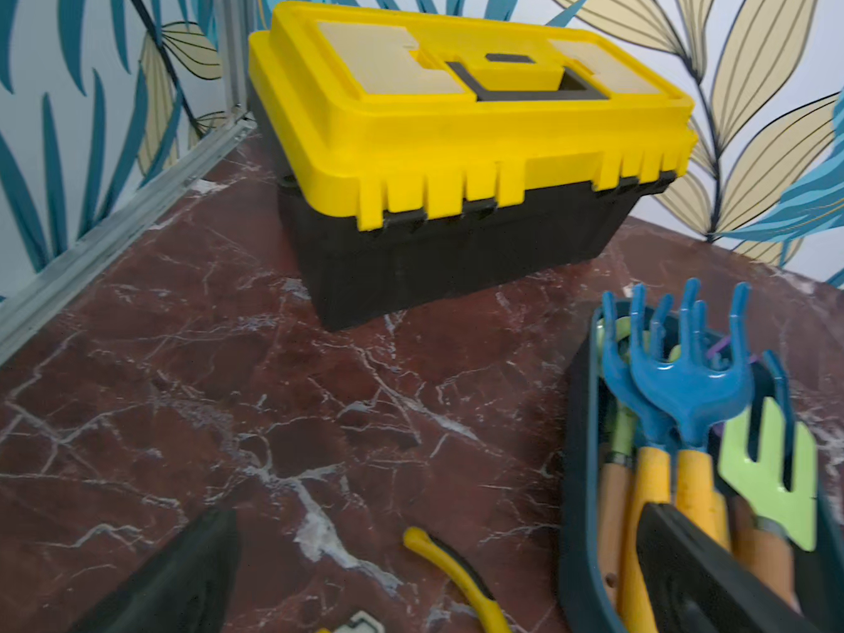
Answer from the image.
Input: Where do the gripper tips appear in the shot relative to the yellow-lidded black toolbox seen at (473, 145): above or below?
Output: Below
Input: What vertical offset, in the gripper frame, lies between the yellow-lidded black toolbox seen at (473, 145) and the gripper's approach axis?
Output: Up 4.1 centimetres
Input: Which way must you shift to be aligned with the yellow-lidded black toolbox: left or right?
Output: Right
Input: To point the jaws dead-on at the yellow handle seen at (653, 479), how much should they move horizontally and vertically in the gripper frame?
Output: Right 13.1 centimetres, then down 12.6 centimetres
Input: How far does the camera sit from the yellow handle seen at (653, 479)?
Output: 25.5 centimetres
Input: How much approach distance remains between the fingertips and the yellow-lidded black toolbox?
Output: 20.8 centimetres
